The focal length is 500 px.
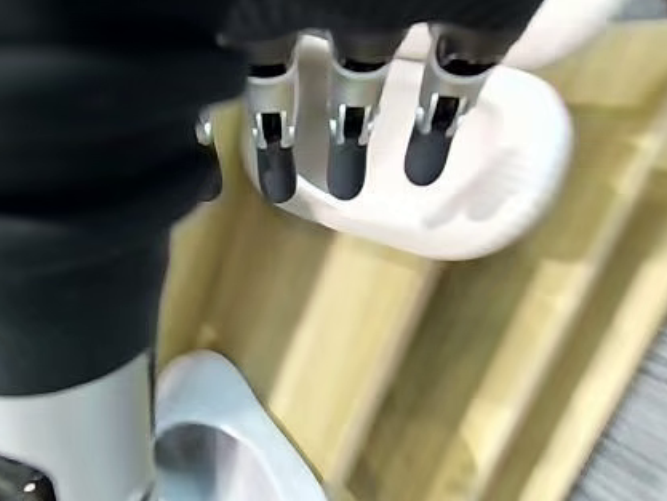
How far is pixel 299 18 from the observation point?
70 mm

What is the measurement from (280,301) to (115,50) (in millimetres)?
351

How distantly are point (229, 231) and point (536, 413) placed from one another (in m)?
0.385

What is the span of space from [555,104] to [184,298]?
29.9cm

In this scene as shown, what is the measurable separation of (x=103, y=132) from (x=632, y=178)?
0.426 metres

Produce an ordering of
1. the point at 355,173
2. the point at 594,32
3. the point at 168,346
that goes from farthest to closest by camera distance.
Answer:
the point at 168,346
the point at 594,32
the point at 355,173

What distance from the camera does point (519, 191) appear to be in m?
0.249

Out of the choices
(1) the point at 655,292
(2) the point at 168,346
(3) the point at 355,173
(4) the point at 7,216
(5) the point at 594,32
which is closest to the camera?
(4) the point at 7,216

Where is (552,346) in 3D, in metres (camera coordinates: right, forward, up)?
(0.163, 0.409, -0.074)

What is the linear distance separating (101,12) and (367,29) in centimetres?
4.4

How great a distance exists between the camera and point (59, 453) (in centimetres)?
5.4

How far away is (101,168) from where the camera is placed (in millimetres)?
46

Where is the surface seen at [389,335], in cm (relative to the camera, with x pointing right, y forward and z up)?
(3.3, 30.7, -5.1)

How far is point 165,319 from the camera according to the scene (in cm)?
41.0

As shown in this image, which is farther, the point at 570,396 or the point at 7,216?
the point at 570,396

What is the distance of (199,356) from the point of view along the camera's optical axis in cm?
41.3

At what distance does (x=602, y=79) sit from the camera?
1.407 ft

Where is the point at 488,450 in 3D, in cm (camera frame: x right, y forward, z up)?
(12.1, 41.2, -15.9)

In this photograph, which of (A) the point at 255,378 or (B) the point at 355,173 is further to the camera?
(A) the point at 255,378

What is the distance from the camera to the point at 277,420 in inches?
13.35

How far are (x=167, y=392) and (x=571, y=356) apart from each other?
16.38 inches

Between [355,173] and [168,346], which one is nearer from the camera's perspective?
[355,173]

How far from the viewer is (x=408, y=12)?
74mm
